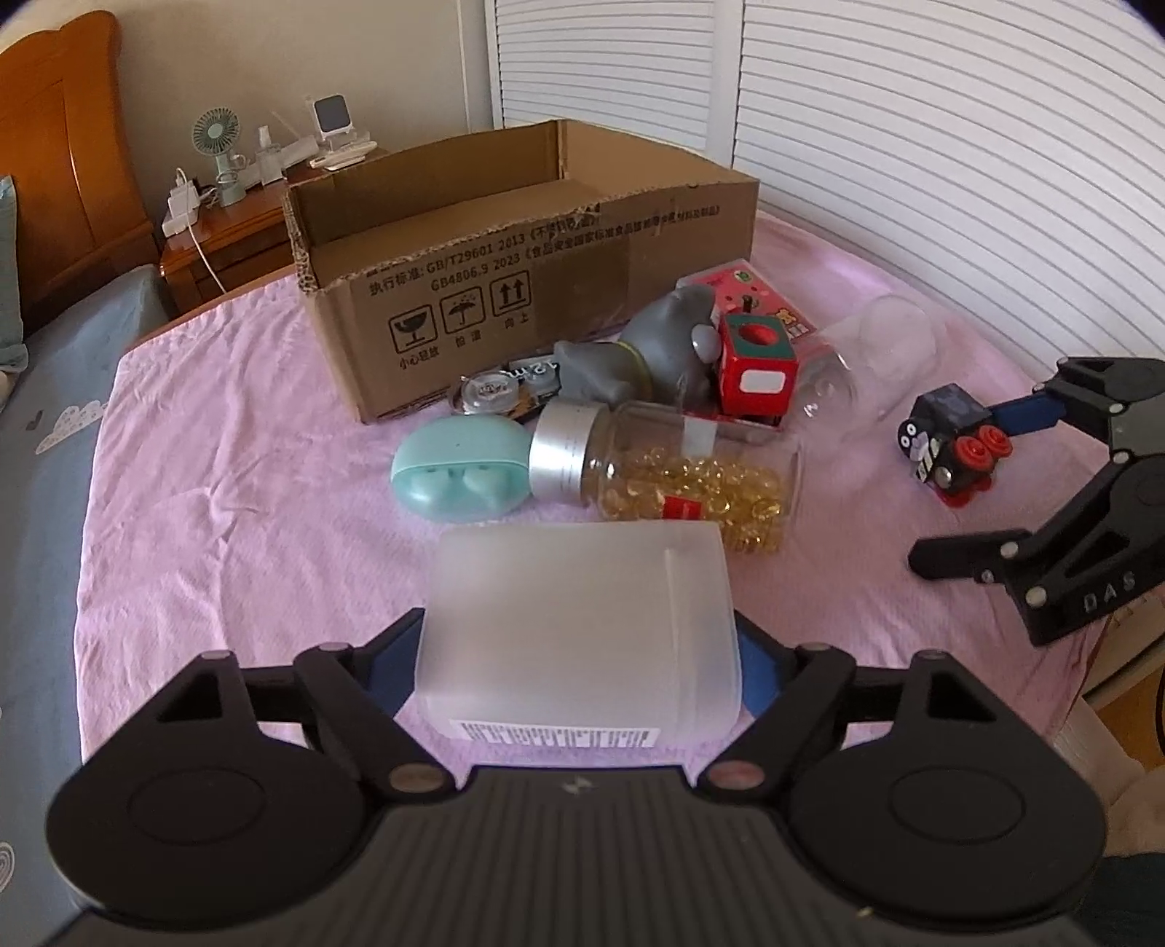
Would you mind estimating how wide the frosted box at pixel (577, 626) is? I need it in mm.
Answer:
Approximately 76 mm.
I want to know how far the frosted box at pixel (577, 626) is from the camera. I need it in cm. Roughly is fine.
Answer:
Looks like 13 cm.
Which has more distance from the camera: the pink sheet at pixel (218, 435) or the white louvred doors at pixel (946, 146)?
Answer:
The farther one is the white louvred doors.
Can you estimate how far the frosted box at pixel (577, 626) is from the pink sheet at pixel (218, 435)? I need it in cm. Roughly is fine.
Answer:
About 24 cm apart.
